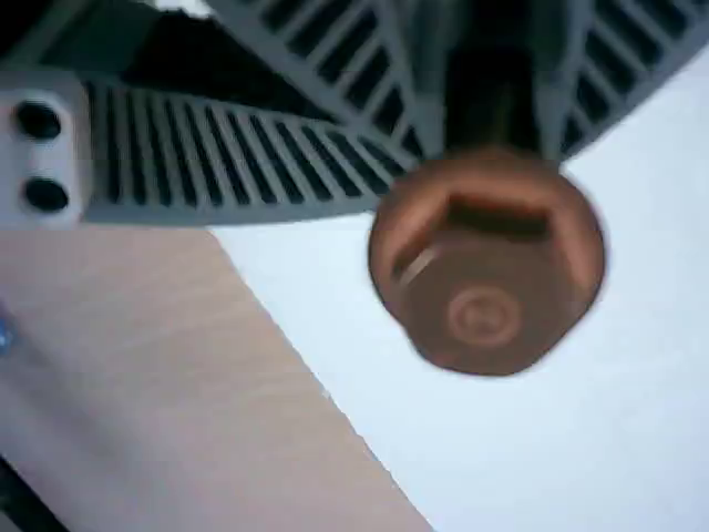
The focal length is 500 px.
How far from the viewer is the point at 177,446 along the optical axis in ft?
0.70

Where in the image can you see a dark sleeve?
[490, 100]

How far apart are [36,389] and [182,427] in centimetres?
6.0

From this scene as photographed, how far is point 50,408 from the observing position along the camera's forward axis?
202 mm

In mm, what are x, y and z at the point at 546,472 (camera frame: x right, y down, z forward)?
(109, 117, 284)

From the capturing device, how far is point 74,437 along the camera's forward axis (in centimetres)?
20.0

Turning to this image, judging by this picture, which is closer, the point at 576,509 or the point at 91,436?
the point at 91,436

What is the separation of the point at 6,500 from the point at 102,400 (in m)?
0.05

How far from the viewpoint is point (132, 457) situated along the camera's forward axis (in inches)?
8.03

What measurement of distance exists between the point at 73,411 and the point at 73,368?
0.02 metres

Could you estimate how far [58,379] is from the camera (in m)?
0.21

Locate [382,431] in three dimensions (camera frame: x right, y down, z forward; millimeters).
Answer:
(15, 85, 256)

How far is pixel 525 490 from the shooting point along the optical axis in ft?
0.89

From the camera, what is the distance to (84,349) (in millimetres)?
220

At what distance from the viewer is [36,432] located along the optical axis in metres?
0.20

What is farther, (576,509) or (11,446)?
(576,509)
